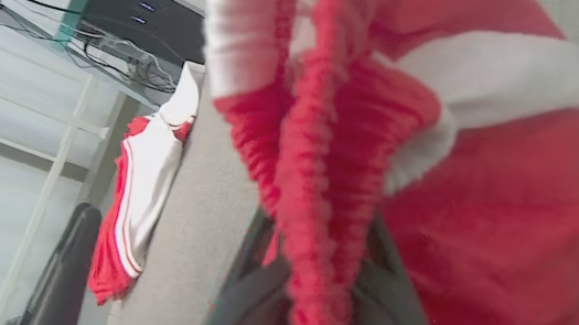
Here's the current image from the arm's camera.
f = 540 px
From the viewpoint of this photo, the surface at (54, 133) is 228.1 cm away.
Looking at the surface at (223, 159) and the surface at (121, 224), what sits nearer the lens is the surface at (223, 159).
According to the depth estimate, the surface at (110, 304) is 55.2 cm from the camera.
